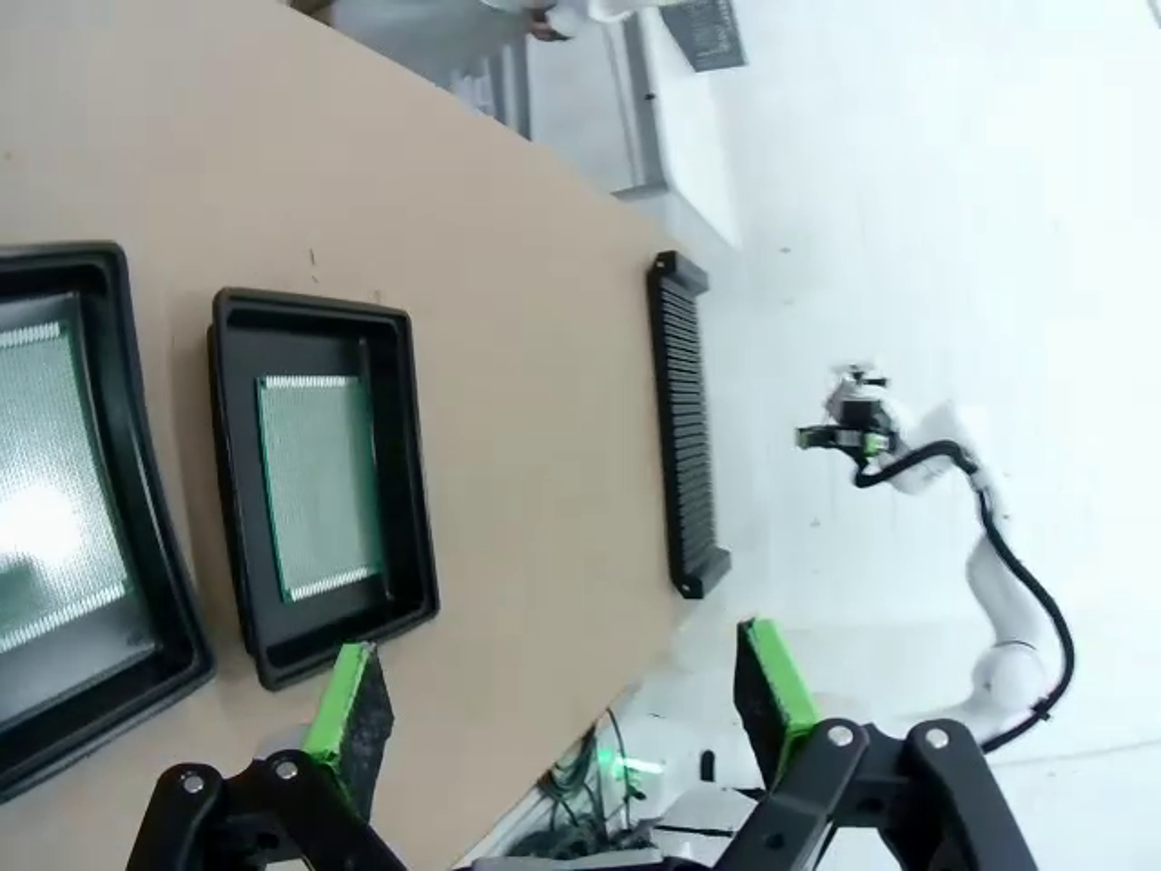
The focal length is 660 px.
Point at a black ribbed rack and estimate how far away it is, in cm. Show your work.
Location: (699, 563)
Edge pixels: (675, 253), (702, 595)
Apparent size = √((702 - 675)² + (595 - 253)²) = 343 px
True size ≈ 46.5 cm
Depth = focal length · true size / apparent size = 660 · 46.5 / 343 = 89.5 cm
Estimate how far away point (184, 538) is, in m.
0.261
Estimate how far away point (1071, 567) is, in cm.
161.7
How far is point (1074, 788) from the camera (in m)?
1.565
